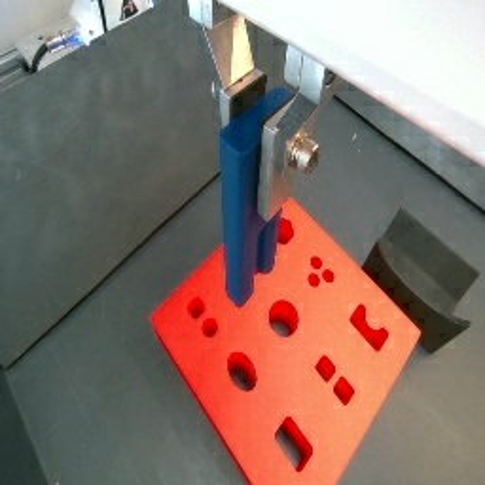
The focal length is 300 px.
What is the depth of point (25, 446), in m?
0.33
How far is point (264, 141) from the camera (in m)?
0.12
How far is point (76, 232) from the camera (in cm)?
39.4
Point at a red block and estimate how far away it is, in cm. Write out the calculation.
Location: (292, 379)
Edge pixels: (214, 425), (368, 278)
Size in pixels = √((368 - 214)² + (425 - 278)²) = 213 px
Physical size ≈ 22.9 cm
Depth = focal length · physical size / size in pixels = 300 · 22.9 / 213 = 32.3 cm
